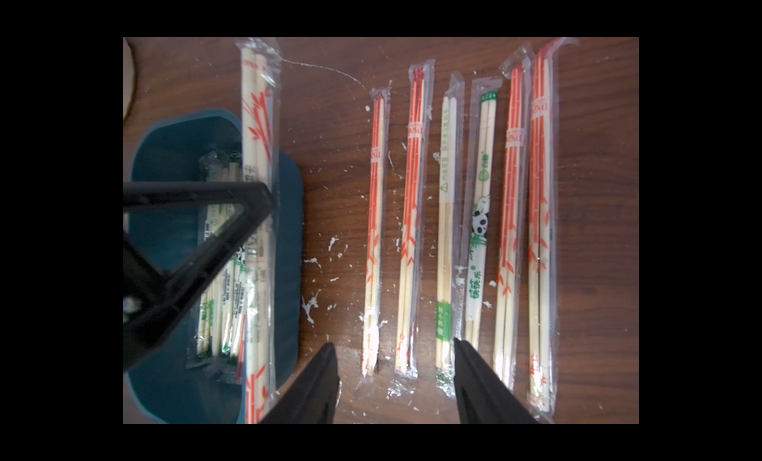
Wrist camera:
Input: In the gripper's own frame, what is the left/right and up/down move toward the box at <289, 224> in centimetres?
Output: Left: 9.5cm; up: 0.2cm
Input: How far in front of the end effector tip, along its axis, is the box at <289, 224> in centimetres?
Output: Roughly 12.5cm
